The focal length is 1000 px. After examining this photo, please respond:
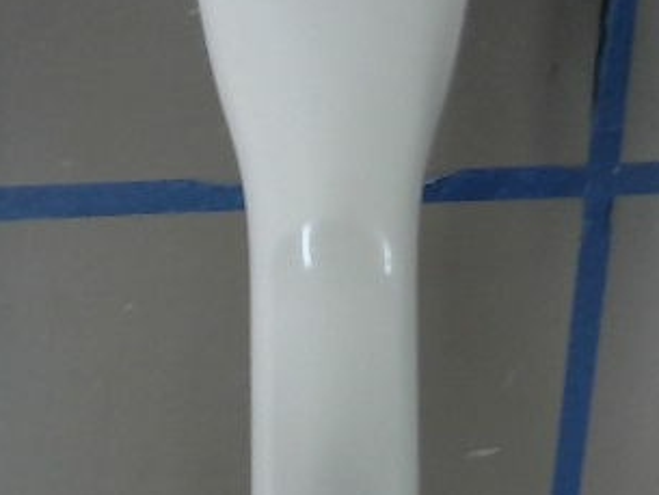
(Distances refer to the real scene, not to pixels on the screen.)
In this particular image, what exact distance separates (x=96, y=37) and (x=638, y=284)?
18.2 cm

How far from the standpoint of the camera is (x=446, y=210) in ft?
1.005

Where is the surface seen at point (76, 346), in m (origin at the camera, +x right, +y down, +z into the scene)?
(-0.078, 0.031, 0.303)

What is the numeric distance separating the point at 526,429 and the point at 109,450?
5.39 inches

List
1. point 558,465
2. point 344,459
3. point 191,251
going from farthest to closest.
point 558,465 → point 191,251 → point 344,459

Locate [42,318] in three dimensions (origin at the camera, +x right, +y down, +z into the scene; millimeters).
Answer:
(-87, 22, 299)

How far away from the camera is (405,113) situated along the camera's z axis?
0.464 feet

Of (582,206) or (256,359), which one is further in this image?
(582,206)

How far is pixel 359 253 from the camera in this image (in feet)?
0.458

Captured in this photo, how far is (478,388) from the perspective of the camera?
32.5 centimetres

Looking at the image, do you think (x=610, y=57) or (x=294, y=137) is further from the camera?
(x=610, y=57)

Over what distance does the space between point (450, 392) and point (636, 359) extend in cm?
6.1

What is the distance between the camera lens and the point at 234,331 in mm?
308

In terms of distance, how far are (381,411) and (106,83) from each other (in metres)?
0.174

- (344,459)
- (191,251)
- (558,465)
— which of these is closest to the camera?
(344,459)

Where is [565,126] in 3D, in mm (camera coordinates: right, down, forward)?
(69, -35, 304)

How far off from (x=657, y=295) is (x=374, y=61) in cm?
21.3

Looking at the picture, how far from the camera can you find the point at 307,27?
0.138 m

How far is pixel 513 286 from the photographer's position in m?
0.316

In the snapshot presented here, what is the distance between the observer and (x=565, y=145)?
0.305m

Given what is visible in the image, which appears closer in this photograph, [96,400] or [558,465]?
[96,400]

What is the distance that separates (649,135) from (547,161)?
0.102 ft

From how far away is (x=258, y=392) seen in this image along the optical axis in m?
0.142
